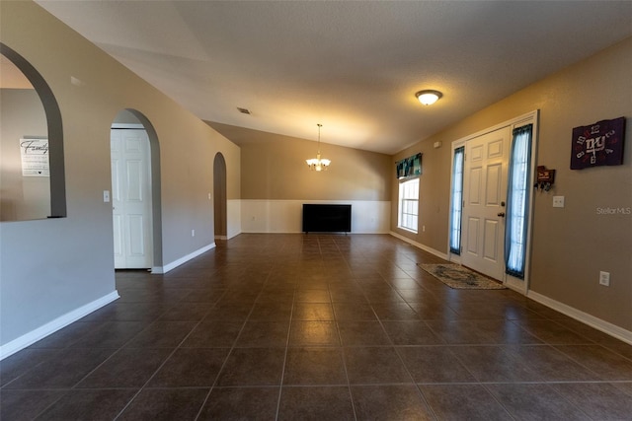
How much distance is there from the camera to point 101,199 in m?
2.62

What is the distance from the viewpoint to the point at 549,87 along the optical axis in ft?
8.84

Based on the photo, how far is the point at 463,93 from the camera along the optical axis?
323 cm

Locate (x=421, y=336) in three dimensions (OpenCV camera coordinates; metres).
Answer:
(0.84, 1.01, 2.07)

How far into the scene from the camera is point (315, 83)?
3307 mm

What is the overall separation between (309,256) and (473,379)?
11.1ft

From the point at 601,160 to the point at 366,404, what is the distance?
2.69 metres

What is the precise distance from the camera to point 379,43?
2.34 metres

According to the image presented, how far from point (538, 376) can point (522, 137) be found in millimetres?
2572

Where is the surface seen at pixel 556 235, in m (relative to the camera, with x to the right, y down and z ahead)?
(2.42, 0.25, 2.61)

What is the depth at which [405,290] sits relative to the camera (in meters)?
3.09

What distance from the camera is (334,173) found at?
7820mm

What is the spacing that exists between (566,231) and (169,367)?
11.7ft

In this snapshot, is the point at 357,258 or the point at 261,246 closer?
the point at 357,258

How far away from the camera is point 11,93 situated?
2920 mm

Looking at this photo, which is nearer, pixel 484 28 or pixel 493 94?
pixel 484 28

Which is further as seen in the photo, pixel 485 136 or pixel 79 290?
pixel 485 136

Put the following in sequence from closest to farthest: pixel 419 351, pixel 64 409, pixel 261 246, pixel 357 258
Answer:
pixel 64 409 < pixel 419 351 < pixel 357 258 < pixel 261 246

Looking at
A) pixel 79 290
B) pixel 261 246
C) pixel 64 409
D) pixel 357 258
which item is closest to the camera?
pixel 64 409

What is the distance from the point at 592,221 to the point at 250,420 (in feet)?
10.1

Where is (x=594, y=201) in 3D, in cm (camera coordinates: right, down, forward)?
(242, -8, 226)

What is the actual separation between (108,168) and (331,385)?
296 cm

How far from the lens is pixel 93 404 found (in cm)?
137
